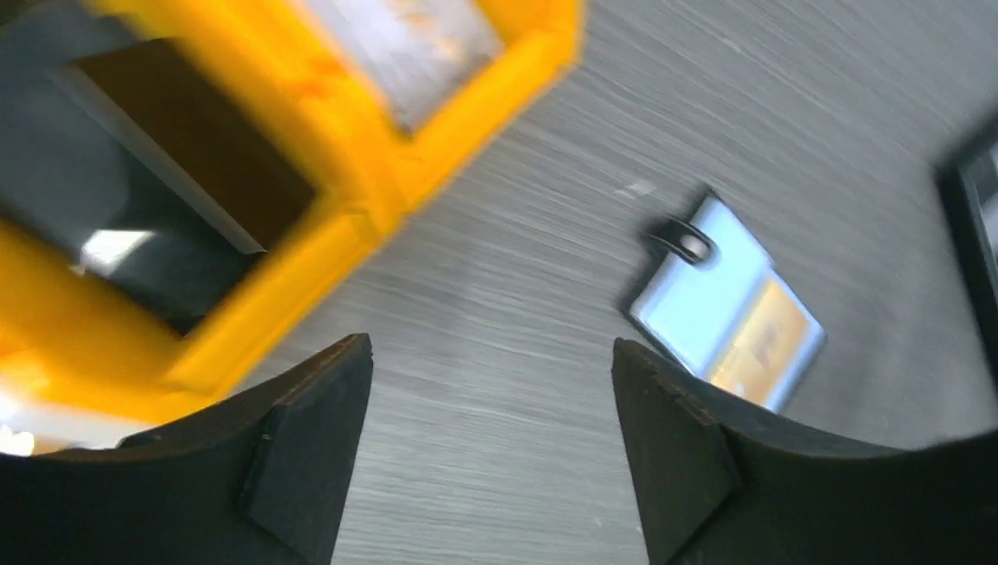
<question>What is the remaining forward travel for the fingers to reach the tan credit card at pixel x=746, y=373 in centimeters?</question>
<answer>8.9 centimetres.</answer>
<question>You're trying to reach the tan credit card at pixel x=746, y=373. Move left or right?</question>
<answer>Right.</answer>
